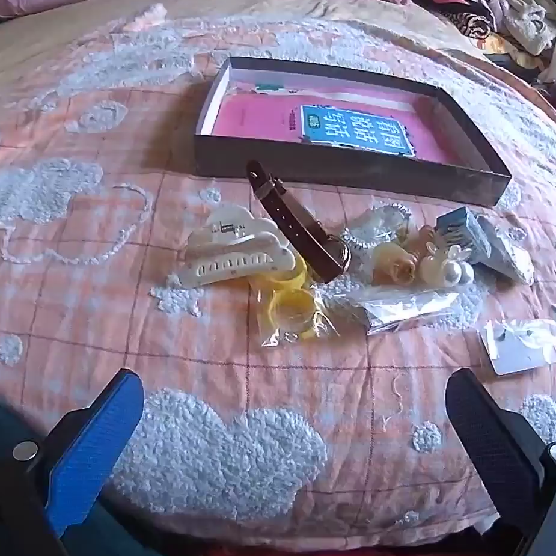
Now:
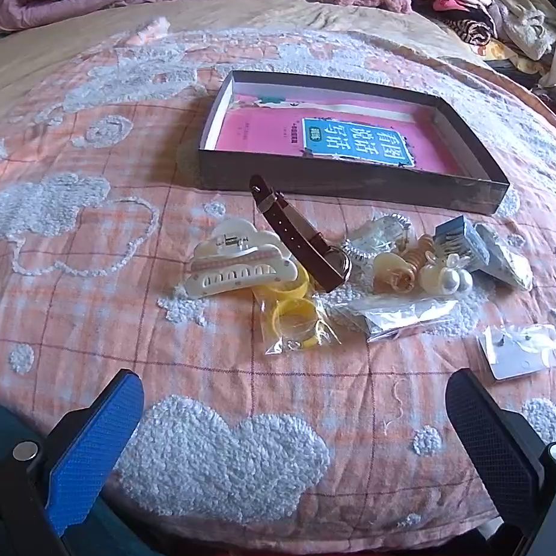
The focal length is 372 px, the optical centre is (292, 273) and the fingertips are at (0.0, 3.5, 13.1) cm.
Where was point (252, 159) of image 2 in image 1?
[249, 144]
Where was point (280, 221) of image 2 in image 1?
[278, 209]
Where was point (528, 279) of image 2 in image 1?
[529, 273]
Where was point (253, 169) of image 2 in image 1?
[251, 154]
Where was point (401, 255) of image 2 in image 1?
[402, 245]
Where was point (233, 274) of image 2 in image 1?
[228, 262]
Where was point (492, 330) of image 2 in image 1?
[493, 325]
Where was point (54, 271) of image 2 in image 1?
[44, 259]
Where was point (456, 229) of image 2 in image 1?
[458, 220]
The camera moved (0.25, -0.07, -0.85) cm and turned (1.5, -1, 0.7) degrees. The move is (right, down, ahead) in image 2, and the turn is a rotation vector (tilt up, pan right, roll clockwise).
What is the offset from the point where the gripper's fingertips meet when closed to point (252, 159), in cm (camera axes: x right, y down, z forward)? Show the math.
Same point in image 1: (249, 144)
Lens distortion: small
With the camera's turn undone = (249, 144) rotated by (-1.5, 1, -0.7) degrees = (254, 156)
Shift in y = 156 - 159 = -3 px, too small to triangulate
Depth: about 30.0 cm
Right of the camera: about -3.4 cm
Down from the camera: about -9.5 cm
Offset = (right, down, depth) - fingertips = (-3.4, -9.5, 30.0) - (0.0, 3.5, 13.1) = (-3.4, -13.0, 16.9) cm
If I closed now, would that point be between the fingertips? no
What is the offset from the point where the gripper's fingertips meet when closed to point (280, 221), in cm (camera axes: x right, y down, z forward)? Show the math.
Same point in image 1: (278, 209)
Lens distortion: small
With the camera's turn undone = (278, 209) rotated by (-1.5, 1, -0.7) degrees = (284, 219)
Shift in x = 284 - 280 = 4 px, too small to triangulate
Depth: about 25.2 cm
Right of the camera = (x - centre x) * depth / focal length = (280 - 292) * 25.2 / 372 = -0.8 cm
Down from the camera = (y - centre y) * depth / focal length = (221 - 273) * 25.2 / 372 = -3.5 cm
Offset = (right, down, depth) - fingertips = (-0.8, -3.5, 25.2) - (0.0, 3.5, 13.1) = (-0.8, -7.0, 12.1) cm
If I closed now, would that point be between the fingertips? no
